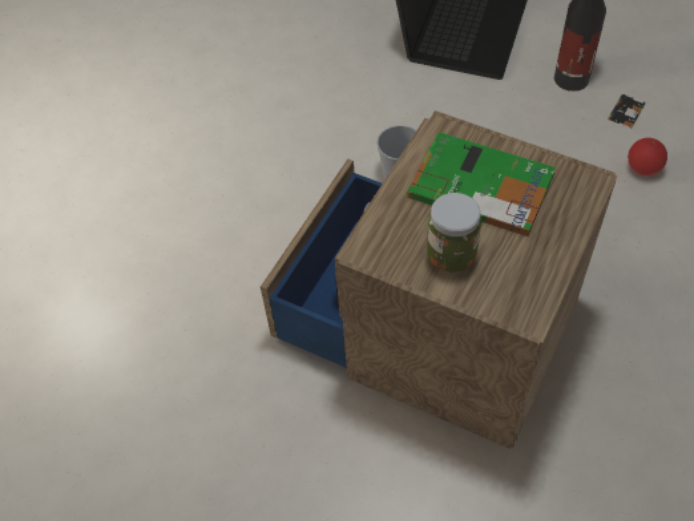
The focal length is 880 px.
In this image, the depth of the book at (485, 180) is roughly 1.28 meters.
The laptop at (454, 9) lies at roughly 2.02 meters from the camera.
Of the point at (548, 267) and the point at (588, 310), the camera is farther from the point at (588, 310).
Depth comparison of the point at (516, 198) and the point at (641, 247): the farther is the point at (641, 247).
